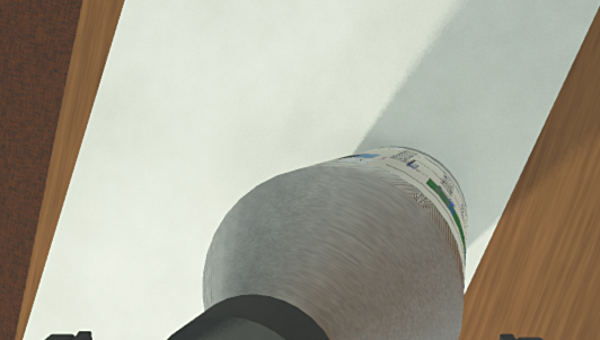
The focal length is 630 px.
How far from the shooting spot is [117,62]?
33.2 cm

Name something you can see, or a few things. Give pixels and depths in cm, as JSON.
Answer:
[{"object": "bottle", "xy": [344, 275], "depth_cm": 12.2}]

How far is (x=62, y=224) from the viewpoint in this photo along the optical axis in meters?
0.35

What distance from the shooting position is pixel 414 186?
0.557 ft

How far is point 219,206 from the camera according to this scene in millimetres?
322

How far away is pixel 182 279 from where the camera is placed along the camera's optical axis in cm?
33.1

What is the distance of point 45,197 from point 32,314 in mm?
70

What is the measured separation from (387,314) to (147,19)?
0.808 ft

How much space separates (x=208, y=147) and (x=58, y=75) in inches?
32.72

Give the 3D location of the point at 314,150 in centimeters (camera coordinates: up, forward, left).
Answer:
(0.9, 30.7, -0.7)

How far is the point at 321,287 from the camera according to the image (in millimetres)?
118

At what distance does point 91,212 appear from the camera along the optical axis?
0.34 m

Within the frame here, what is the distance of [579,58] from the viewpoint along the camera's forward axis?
27.5 cm

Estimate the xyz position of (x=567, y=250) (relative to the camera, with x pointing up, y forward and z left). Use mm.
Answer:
(-36, 281, -119)
